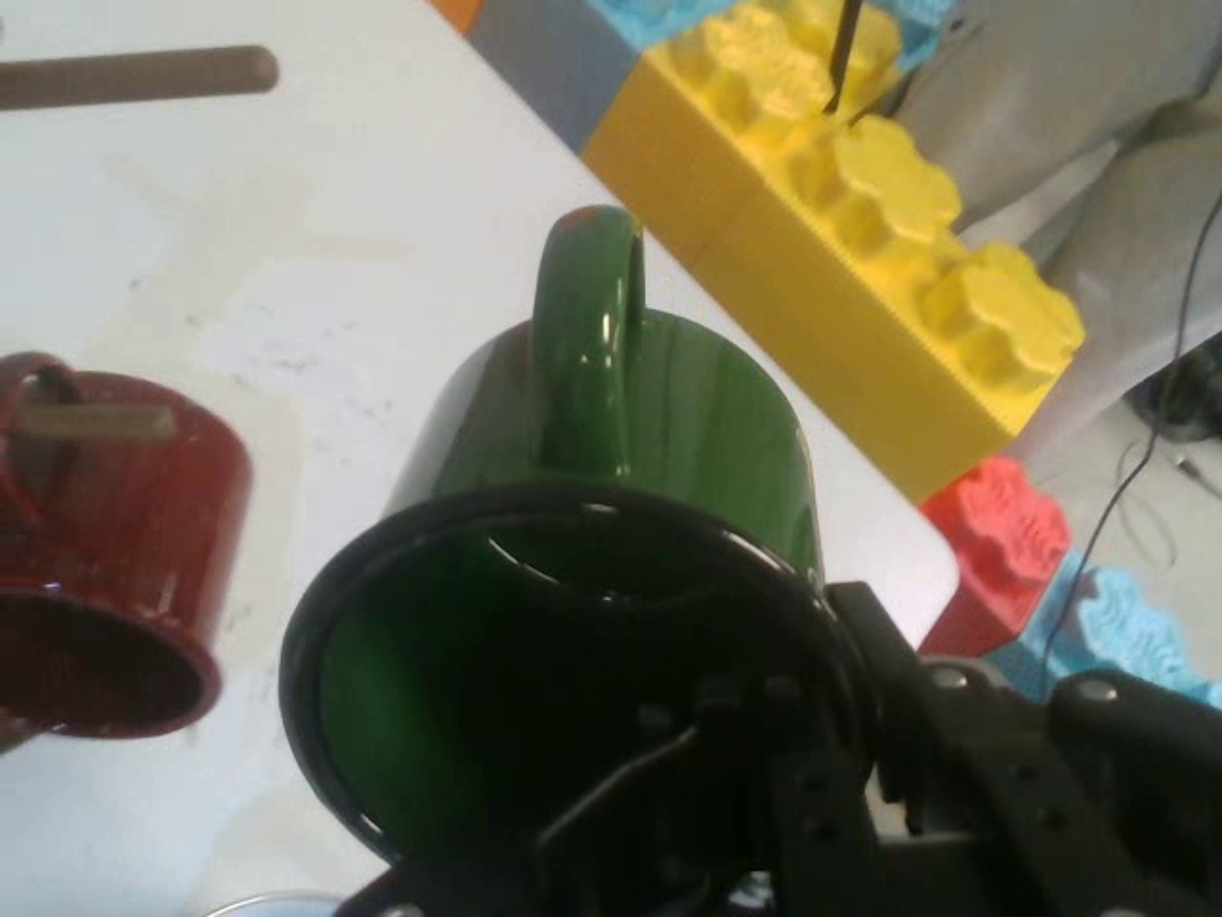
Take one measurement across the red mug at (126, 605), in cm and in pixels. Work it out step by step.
True size ≈ 12.0 cm
Endpoints: (126, 377), (126, 738)
Size in the image = 738 - 377 = 361 px
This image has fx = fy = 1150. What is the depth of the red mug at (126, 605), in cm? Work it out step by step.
Depth = focal length × true size / size in the image = 1150 × 12.0 / 361 = 38.2 cm
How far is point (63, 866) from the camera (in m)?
0.410
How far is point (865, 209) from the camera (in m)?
0.933
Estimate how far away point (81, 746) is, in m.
0.431
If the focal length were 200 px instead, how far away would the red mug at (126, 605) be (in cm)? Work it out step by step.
Depth = focal length × true size / size in the image = 200 × 12.0 / 361 = 6.6 cm
